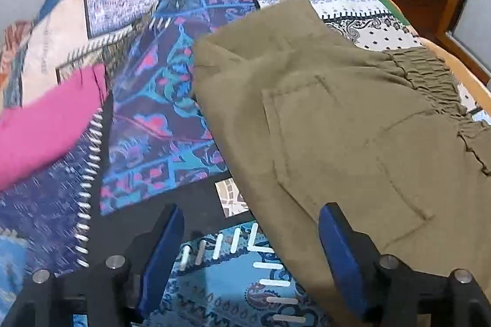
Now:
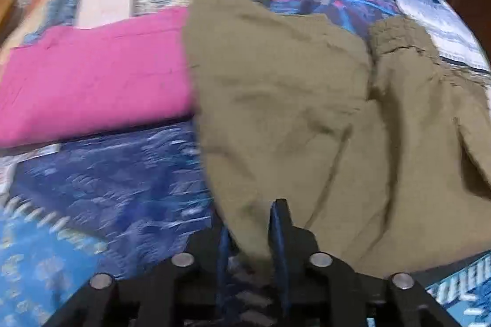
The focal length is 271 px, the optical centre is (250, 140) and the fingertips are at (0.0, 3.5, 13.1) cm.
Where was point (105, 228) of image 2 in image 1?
[32, 231]
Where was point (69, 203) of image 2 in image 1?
[16, 221]
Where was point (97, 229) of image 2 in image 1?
[29, 232]
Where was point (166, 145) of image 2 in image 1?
[62, 167]
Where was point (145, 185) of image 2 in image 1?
[50, 196]
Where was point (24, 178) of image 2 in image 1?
out of view
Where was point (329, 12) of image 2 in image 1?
[169, 32]
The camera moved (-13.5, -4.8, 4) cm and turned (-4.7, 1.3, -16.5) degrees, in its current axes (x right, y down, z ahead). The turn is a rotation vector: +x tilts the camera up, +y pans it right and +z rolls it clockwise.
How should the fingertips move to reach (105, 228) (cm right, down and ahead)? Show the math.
Same point in image 1: (32, 231)
Lens distortion: too large to triangulate
Depth by eye ≈ 14.1 cm
Right of the camera ≈ -8.8 cm
Down from the camera ≈ 5.3 cm
From the fingertips = (right, down, depth) - fingertips = (-8.8, 5.3, 14.1) - (0.0, 3.5, 13.1) = (-8.8, 1.8, 1.0) cm
Is that point where the fingertips would close? no
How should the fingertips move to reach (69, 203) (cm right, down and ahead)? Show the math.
Same point in image 1: (16, 221)
Lens distortion: too large to triangulate
Depth by eye ≈ 14.9 cm
Right of the camera ≈ -12.1 cm
Down from the camera ≈ 4.2 cm
From the fingertips = (right, down, depth) - fingertips = (-12.1, 4.2, 14.9) - (0.0, 3.5, 13.1) = (-12.1, 0.7, 1.8) cm
Is that point where the fingertips would close? no
